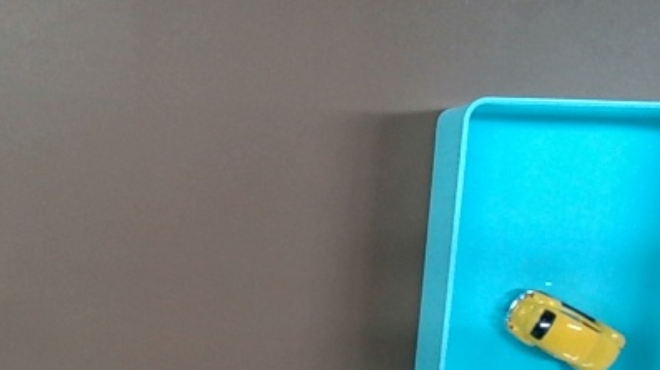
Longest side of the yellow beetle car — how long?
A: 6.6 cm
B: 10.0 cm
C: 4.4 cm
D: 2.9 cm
B
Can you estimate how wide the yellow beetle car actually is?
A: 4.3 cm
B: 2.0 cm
A
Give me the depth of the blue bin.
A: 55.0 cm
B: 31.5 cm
A
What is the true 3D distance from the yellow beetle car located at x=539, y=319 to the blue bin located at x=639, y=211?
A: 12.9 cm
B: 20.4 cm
A
